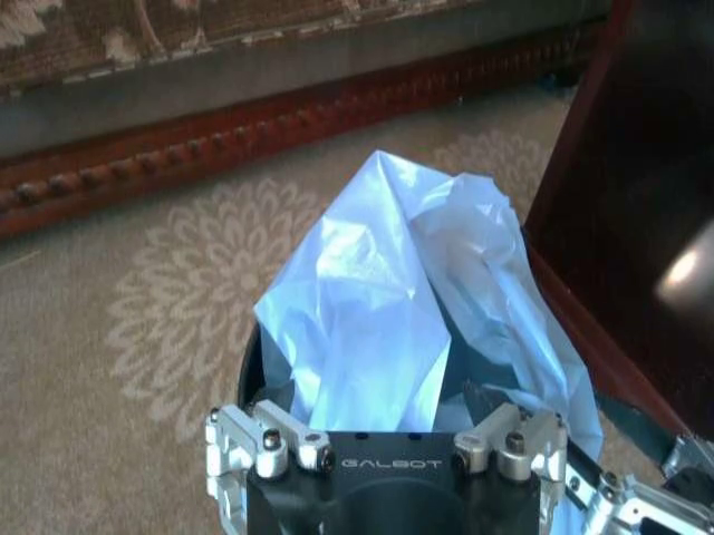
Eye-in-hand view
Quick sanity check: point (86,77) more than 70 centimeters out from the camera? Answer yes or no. no
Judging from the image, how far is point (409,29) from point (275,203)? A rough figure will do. around 38 centimeters
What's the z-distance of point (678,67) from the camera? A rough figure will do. around 42 centimeters
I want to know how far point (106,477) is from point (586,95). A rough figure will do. around 75 centimeters
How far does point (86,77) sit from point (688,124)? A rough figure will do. around 73 centimeters
